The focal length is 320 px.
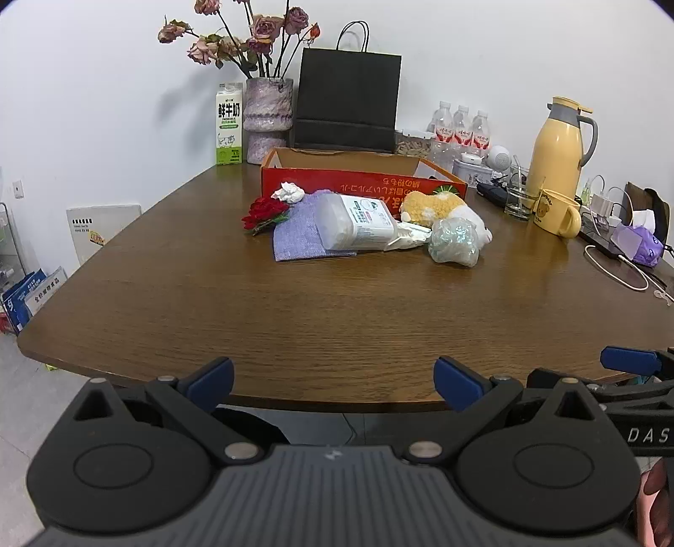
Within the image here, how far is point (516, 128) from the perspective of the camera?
791 mm

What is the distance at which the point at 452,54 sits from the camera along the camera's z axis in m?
0.688

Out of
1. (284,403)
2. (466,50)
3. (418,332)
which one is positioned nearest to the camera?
(284,403)

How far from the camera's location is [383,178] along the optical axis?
44.8 centimetres

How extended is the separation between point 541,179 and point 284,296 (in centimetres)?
67.6

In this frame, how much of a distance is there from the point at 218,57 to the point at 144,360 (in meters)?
0.723

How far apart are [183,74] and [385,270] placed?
2.955ft

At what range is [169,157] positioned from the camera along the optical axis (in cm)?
87.0

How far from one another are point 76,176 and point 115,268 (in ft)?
3.345

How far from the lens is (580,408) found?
67 millimetres

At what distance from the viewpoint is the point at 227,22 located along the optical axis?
0.644 m

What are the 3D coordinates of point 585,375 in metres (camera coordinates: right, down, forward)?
(0.238, 0.089, 0.217)

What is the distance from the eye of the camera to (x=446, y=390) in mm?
124

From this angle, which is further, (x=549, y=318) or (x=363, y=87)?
(x=363, y=87)

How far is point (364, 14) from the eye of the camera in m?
0.640

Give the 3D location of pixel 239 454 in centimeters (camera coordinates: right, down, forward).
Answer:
(-2.0, 3.7, 5.7)

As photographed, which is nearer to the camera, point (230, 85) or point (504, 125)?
point (230, 85)

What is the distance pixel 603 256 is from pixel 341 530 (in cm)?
72.3

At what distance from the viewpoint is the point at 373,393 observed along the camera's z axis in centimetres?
20.7

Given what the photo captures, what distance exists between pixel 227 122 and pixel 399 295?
70.8 centimetres

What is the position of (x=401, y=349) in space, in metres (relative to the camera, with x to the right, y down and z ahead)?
(0.053, 0.055, 0.244)

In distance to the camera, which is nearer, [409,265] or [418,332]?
[418,332]

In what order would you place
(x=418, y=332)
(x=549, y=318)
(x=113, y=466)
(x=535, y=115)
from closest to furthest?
1. (x=113, y=466)
2. (x=418, y=332)
3. (x=549, y=318)
4. (x=535, y=115)
